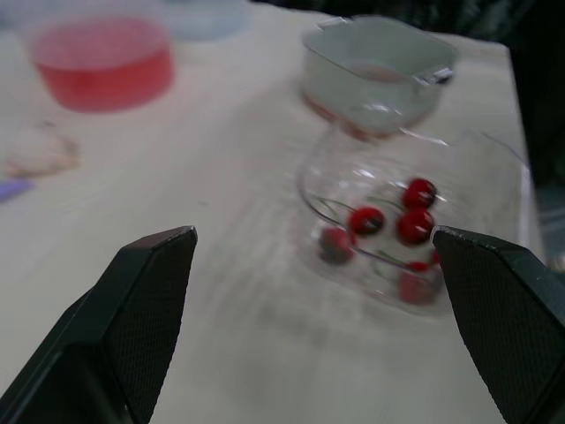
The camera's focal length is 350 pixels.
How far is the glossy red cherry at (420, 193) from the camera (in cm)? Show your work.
Real span: about 2.9 cm
Edges: (403, 193), (436, 193)
Span in pixels = 436 - 403 = 33 px
Distance from the camera = focal length * real span / span in pixels = 350 * 2.9 / 33 = 30.8 cm
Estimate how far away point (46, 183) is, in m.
0.334
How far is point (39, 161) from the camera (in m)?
0.330
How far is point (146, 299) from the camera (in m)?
0.067
